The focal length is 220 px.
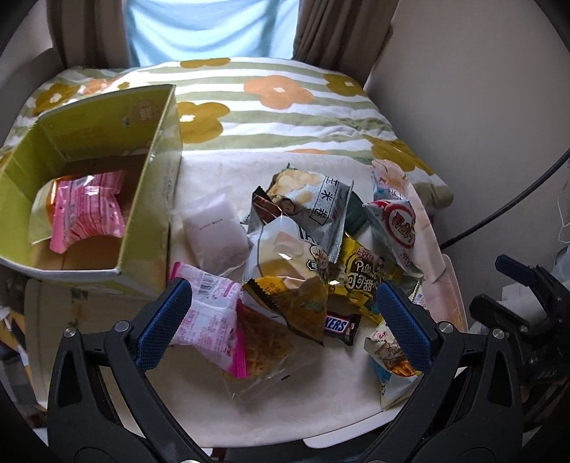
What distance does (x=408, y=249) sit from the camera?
252mm

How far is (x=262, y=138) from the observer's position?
64.7 cm

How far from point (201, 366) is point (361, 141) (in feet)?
2.39

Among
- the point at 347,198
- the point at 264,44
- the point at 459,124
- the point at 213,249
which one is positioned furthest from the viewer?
the point at 264,44

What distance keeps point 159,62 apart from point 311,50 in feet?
3.26

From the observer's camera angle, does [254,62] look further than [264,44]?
No

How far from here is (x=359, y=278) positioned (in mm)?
235

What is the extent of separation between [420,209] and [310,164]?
0.22 m

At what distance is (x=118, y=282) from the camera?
0.13m

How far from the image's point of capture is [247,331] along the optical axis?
19.6cm

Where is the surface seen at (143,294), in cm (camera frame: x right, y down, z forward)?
(-14.0, 7.6, 17.5)

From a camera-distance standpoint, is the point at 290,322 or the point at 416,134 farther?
the point at 416,134

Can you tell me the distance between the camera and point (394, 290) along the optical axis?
0.301 ft

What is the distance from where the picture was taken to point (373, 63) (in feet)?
3.35

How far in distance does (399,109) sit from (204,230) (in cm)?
113.3

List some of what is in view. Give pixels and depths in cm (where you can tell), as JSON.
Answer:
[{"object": "pink-and-white packet", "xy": [210, 321], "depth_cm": 16.7}, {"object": "black cable", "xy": [506, 207]}, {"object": "wall", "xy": [481, 107]}, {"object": "green cardboard box", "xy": [150, 199], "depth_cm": 17.0}, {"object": "pink packet", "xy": [86, 210]}, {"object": "small cloth-covered table", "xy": [310, 402], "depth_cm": 18.4}]

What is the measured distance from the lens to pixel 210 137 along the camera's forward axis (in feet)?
2.02

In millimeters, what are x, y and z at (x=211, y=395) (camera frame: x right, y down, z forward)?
(-80, 195, 173)
